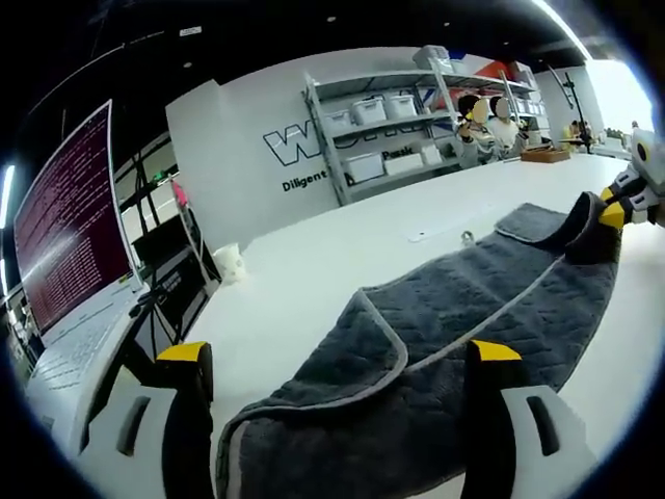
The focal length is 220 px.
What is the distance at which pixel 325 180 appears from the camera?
8.280 feet

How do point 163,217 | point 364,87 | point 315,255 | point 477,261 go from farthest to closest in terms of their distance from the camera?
point 163,217 → point 364,87 → point 315,255 → point 477,261

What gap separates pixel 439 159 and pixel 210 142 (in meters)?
2.713

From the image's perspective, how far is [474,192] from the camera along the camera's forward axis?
56.8 cm

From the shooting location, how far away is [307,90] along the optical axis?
2.010m

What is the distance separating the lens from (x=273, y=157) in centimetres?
234.6

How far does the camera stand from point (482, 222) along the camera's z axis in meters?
0.368

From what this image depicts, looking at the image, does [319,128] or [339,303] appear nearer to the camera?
[339,303]

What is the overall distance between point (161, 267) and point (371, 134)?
2.788 m

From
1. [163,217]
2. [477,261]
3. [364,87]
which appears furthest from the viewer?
[163,217]

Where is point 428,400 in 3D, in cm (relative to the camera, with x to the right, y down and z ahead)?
(6.5, 10.7, 11.8)

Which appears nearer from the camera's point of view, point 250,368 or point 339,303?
point 250,368

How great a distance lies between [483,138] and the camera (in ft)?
3.989

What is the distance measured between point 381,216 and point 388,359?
0.513 metres

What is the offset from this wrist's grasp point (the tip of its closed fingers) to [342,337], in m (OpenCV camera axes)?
(0.008, 0.034, 0.075)

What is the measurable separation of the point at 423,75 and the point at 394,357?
2.908 meters

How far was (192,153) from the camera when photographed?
2012 mm

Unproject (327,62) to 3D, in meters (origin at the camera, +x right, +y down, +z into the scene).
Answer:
(-0.116, -2.408, 2.095)

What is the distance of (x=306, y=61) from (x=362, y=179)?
1.800 meters

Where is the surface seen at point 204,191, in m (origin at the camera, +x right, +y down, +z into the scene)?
(-1.548, -0.666, 2.176)

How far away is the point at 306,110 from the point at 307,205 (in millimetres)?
1182

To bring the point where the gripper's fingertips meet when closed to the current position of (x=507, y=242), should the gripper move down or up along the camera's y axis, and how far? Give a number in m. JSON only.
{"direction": "up", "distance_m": 0.060}

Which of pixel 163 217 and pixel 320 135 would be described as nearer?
pixel 320 135

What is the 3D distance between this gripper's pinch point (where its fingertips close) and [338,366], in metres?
0.068

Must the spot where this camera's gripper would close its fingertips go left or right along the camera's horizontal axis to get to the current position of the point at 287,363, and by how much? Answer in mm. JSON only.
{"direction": "left", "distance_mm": 51}

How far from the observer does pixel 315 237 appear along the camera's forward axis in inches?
25.36

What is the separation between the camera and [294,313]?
302mm
